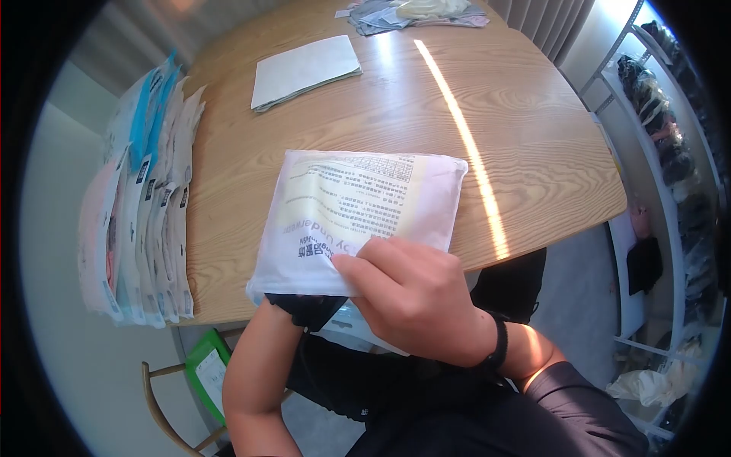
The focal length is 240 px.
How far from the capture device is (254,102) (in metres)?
0.398

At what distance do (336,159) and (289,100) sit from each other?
0.270 metres

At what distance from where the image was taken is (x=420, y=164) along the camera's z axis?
27.5 centimetres

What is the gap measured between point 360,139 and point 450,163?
0.159 meters

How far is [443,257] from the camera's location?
0.545 feet

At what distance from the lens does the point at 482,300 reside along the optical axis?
27.11 inches

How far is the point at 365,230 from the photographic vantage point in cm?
22.6

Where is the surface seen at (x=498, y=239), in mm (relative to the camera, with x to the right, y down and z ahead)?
(177, 2, 314)

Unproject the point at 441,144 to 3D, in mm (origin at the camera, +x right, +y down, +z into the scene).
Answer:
(103, -150, 346)

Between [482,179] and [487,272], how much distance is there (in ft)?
1.417

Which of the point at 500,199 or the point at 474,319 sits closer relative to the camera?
the point at 474,319

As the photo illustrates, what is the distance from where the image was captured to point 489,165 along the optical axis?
0.333 metres

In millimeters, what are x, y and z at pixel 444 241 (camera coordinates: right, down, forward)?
(77, 4, 263)

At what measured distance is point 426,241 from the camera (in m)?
0.250

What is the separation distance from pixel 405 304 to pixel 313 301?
0.130 m

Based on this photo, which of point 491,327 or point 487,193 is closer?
point 491,327

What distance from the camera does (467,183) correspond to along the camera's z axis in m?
0.331

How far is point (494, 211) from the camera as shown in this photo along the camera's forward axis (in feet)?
1.053

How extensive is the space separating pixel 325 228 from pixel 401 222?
0.247 ft

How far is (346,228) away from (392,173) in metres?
0.088
